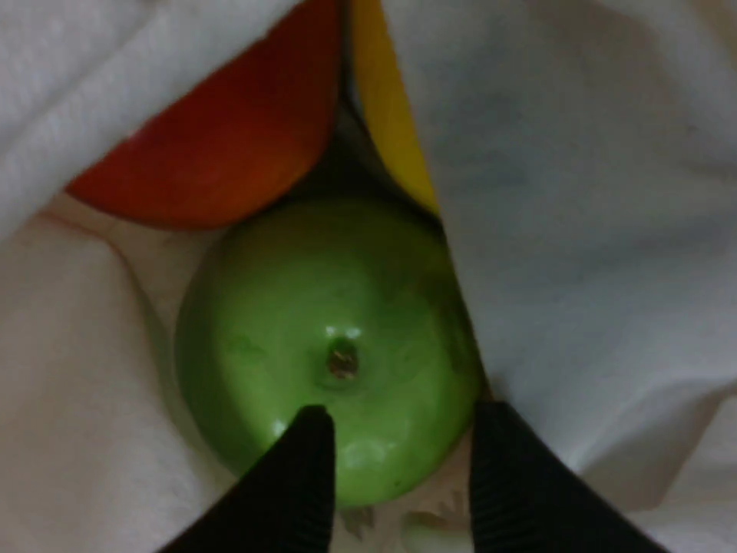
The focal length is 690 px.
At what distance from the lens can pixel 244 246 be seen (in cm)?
12.8

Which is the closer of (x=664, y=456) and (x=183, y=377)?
(x=664, y=456)

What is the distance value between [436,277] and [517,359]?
0.079 feet

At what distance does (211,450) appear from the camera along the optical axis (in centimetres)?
13.3

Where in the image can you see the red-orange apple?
[226,145]

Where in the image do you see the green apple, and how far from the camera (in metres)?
(325, 346), 0.120 metres

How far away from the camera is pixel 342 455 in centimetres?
12.2

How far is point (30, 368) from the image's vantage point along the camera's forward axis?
0.423ft

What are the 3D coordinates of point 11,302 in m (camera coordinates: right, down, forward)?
(-0.065, 0.005, 0.130)

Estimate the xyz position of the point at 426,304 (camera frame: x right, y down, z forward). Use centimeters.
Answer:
(1.1, 0.5, 12.5)

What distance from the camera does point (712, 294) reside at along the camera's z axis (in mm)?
105

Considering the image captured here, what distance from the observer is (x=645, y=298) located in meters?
0.106

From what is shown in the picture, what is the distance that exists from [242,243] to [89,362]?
0.037m

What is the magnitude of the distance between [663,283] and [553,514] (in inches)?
1.73

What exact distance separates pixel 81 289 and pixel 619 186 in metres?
0.099

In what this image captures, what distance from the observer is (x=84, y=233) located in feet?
0.455

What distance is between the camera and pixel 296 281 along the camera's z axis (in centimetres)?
12.1
